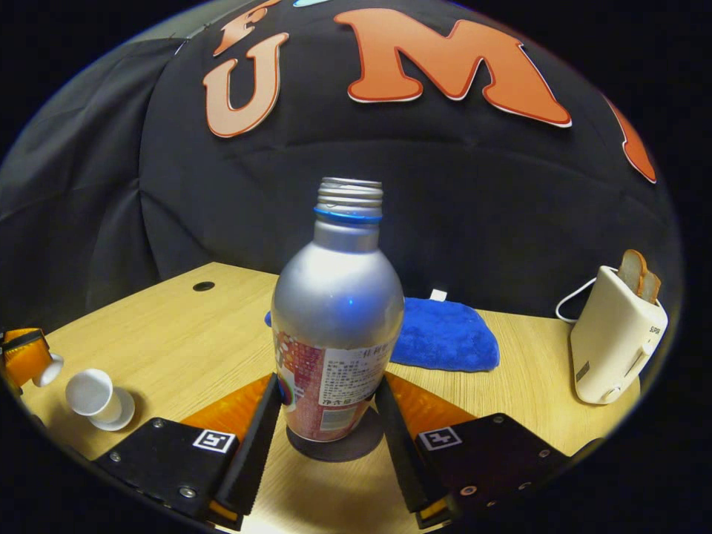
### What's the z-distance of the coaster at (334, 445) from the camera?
Approximately 13.7 cm

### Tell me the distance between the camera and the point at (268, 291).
Approximately 43.7 cm

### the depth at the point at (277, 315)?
Approximately 9.0 cm

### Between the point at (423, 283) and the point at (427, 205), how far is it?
Approximately 15.9 cm

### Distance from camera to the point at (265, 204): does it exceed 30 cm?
Yes

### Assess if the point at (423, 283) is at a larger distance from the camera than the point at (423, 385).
Yes

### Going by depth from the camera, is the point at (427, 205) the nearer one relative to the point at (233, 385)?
No

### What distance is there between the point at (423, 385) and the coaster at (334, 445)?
Approximately 13.9 cm

